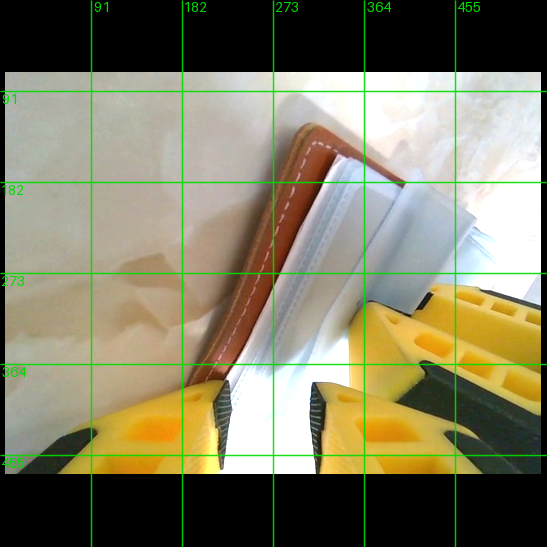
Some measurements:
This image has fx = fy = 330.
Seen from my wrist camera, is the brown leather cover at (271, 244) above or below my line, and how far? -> Up 46 millimetres
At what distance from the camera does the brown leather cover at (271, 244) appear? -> 74 millimetres
